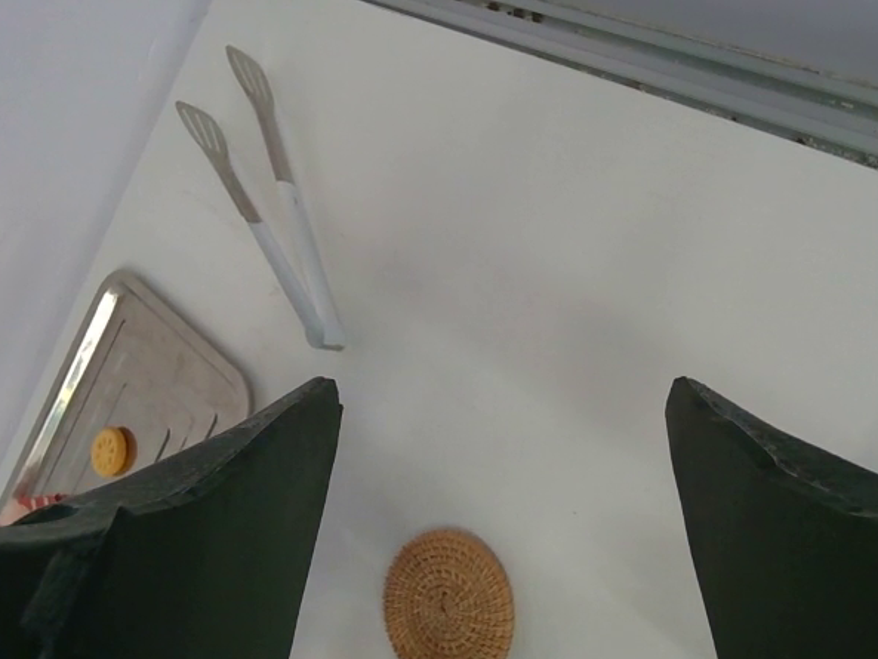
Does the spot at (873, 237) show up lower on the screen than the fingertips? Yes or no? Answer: No.
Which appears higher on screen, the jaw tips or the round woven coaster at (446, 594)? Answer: The jaw tips.
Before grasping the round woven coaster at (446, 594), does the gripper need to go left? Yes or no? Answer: Yes.
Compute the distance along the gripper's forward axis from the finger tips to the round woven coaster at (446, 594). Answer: 0.038 m.
